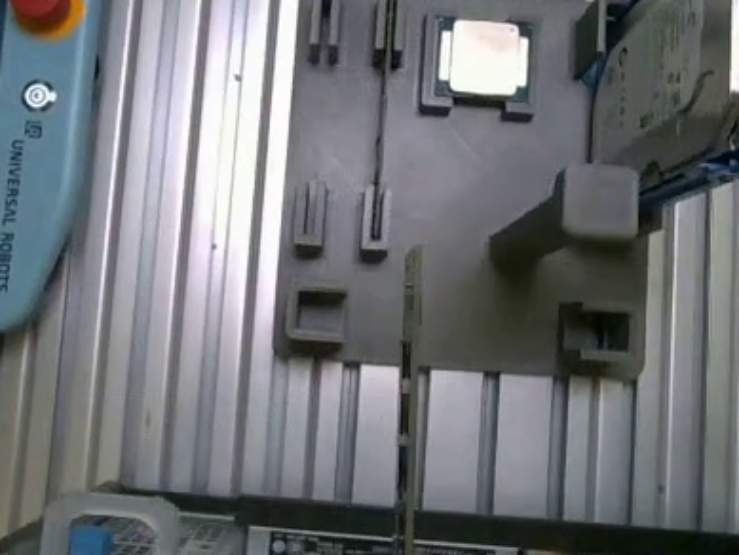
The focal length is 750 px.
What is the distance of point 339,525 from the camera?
1.293 feet

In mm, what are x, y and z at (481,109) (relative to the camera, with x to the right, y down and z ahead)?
(64, -96, 431)

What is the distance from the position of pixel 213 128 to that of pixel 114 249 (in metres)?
0.09

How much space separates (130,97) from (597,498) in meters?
0.35

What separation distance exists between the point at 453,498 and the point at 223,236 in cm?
19.6

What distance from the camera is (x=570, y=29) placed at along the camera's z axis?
438 mm

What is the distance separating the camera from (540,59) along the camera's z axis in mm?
435

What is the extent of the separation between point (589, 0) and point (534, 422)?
0.811ft

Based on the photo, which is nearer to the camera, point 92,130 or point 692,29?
point 692,29

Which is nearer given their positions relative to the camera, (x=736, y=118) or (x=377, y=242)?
(x=736, y=118)

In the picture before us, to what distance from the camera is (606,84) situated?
407mm

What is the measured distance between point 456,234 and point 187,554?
0.22m

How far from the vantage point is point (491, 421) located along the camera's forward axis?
0.43m

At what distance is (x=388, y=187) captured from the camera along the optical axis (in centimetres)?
42.4

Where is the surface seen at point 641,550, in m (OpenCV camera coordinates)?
(0.144, 0.145, 0.399)

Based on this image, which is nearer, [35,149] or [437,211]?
[35,149]

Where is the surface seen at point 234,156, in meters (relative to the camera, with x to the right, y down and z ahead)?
(-0.078, -0.070, 0.432)

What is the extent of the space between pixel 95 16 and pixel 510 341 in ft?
0.94

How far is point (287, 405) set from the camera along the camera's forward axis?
0.42m

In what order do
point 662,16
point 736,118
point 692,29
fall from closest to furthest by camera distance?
point 736,118 → point 692,29 → point 662,16

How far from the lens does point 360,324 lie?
1.370ft

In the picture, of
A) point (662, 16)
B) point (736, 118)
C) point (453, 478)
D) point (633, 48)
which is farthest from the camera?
point (453, 478)

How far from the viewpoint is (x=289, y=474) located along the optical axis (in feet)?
1.35
